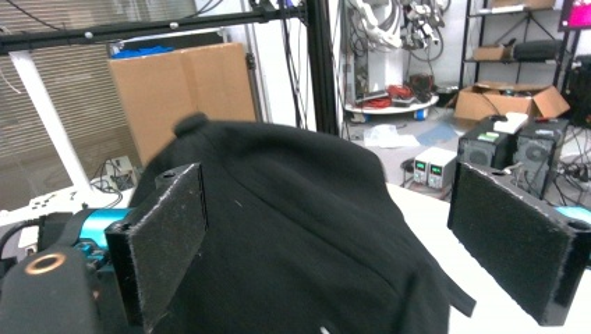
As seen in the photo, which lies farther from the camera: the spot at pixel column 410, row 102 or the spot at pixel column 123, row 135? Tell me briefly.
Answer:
Probably the spot at pixel column 410, row 102.
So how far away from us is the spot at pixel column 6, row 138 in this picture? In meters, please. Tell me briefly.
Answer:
The spot at pixel column 6, row 138 sits about 2.04 m away.
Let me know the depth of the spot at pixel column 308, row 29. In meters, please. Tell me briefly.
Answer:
The depth is 1.29 m.
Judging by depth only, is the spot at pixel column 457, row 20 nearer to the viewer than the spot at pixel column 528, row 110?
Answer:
no
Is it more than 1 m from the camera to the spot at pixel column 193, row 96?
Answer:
yes
